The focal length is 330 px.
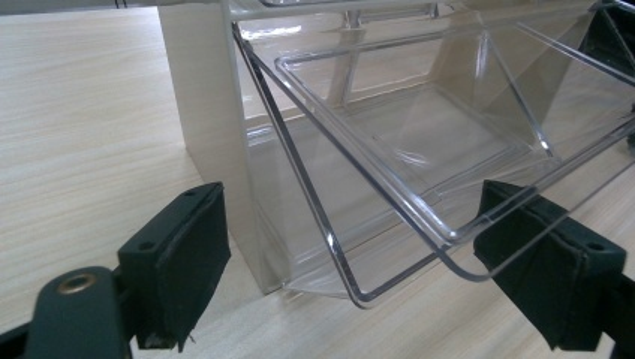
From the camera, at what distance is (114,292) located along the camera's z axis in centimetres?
5.9

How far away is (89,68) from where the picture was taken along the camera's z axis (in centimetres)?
27.8

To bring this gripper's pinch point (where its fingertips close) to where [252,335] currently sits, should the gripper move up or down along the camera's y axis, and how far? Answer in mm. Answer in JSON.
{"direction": "down", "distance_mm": 68}

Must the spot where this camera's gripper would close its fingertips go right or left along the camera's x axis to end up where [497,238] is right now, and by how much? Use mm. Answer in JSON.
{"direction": "right", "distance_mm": 38}

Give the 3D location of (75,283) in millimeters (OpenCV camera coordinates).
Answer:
(-46, 20, 61)

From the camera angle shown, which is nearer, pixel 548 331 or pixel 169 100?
pixel 548 331

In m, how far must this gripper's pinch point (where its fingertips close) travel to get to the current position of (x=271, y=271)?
0.073

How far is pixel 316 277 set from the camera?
18.0 cm

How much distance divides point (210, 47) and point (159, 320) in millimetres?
91

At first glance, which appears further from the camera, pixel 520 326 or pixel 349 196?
pixel 349 196

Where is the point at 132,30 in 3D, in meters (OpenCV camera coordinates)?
(-0.190, -0.154, 0.332)

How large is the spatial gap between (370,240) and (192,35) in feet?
0.499

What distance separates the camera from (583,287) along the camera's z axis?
0.064 m

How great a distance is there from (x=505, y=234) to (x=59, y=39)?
0.390 metres

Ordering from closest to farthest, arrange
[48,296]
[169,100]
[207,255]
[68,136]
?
[48,296], [207,255], [68,136], [169,100]

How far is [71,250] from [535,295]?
0.672 ft

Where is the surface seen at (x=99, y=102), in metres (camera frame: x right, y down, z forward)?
(-0.170, -0.060, 0.251)

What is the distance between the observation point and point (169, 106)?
25.9 centimetres

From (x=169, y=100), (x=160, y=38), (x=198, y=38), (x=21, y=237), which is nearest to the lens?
(x=198, y=38)

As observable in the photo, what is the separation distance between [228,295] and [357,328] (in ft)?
0.224

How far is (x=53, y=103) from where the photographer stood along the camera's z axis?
0.242 meters

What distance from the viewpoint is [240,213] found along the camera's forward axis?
0.516ft

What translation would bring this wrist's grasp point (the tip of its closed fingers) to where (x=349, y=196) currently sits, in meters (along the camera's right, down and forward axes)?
(0.013, 0.004, 0.115)

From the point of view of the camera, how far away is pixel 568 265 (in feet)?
0.216

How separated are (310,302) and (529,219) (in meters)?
0.123

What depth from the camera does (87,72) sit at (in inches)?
10.79

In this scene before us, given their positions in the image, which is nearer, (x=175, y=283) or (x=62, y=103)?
(x=175, y=283)
